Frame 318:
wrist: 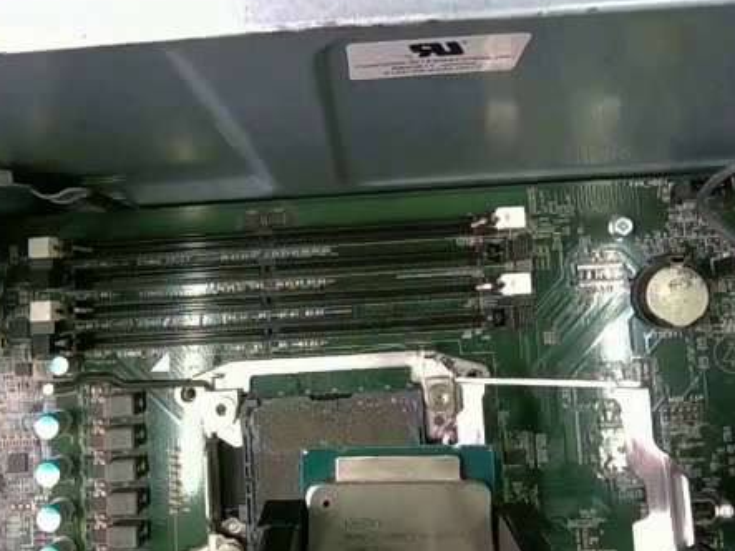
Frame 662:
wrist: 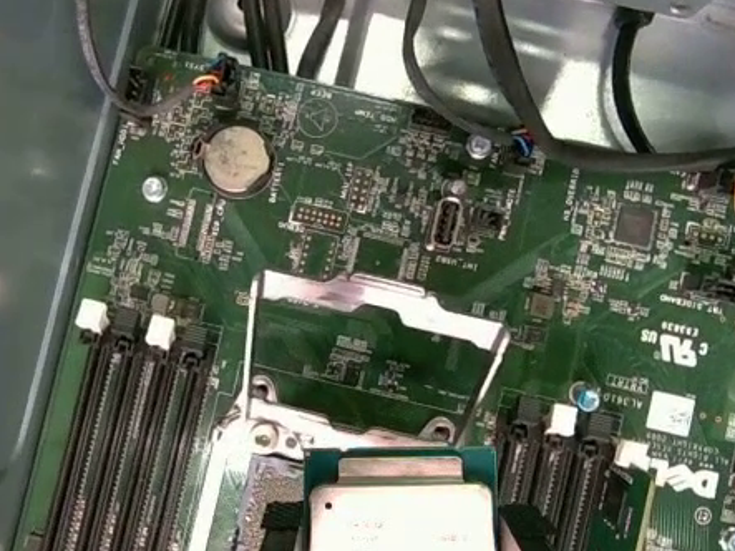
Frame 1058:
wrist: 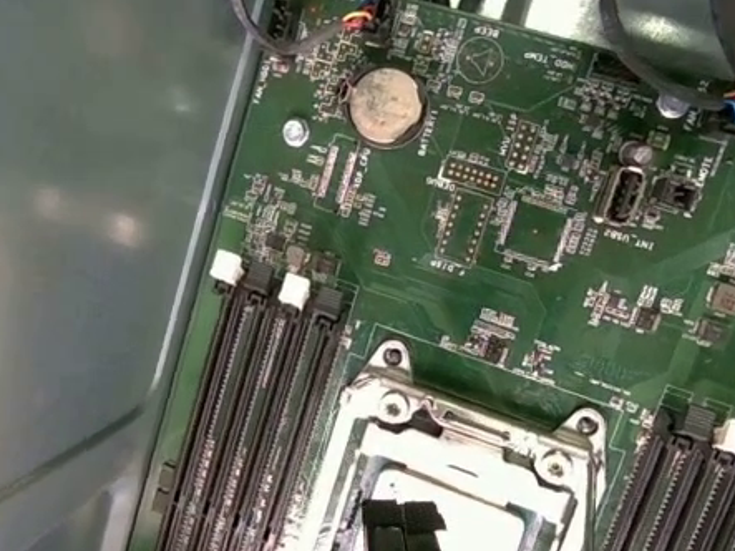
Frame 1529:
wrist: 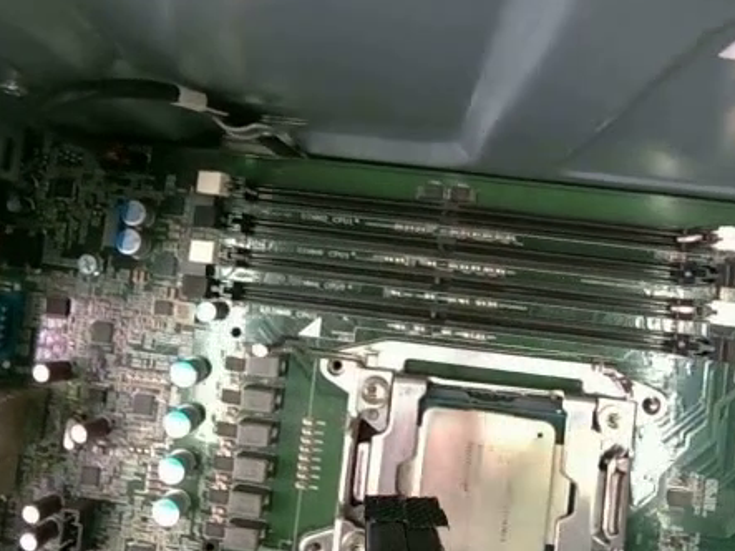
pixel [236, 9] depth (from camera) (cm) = 10.9
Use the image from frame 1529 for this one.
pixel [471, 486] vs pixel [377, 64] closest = pixel [377, 64]
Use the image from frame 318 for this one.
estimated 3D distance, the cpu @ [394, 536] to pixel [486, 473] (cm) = 2.6
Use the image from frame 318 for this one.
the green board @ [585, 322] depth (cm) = 21.8
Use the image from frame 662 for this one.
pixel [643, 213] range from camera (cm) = 20.2
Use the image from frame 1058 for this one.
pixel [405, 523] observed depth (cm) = 14.3
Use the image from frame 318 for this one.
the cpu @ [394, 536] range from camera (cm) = 15.0
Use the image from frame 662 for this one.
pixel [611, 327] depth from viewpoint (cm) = 20.2
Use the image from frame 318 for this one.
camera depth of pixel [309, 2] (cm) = 7.2
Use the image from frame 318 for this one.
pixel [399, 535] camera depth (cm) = 15.0
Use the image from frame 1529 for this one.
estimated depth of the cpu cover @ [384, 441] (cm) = 19.4
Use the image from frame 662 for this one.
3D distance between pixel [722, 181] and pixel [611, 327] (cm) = 5.3
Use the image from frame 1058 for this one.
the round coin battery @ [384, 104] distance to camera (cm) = 17.6
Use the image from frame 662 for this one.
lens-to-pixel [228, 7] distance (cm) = 21.6
